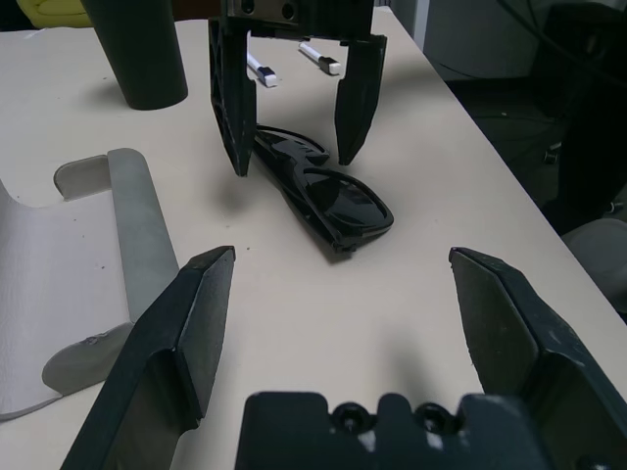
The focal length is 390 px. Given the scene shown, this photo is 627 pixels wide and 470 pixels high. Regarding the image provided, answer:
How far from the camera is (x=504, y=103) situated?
2170 millimetres

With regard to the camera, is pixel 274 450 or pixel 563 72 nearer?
pixel 274 450

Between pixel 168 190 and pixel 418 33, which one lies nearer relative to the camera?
pixel 168 190

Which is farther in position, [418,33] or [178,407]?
[418,33]

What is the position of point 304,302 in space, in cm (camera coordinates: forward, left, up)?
(18.9, 0.4, -3.2)

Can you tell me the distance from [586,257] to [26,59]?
78.6 cm

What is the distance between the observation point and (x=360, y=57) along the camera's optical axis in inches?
8.94

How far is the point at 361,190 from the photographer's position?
244 millimetres

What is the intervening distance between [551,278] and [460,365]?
0.235 feet

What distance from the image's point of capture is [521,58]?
2183 millimetres

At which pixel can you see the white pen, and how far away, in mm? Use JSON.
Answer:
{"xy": [321, 62], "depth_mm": 455}

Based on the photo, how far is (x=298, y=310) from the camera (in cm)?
18.5

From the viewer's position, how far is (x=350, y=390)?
0.501 feet

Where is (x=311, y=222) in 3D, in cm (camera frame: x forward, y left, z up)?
(22.2, 0.1, 0.8)

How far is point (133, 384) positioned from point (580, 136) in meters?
1.273

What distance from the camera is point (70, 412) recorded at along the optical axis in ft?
0.505

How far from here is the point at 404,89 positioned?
391 millimetres

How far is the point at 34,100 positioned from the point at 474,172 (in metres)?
0.475
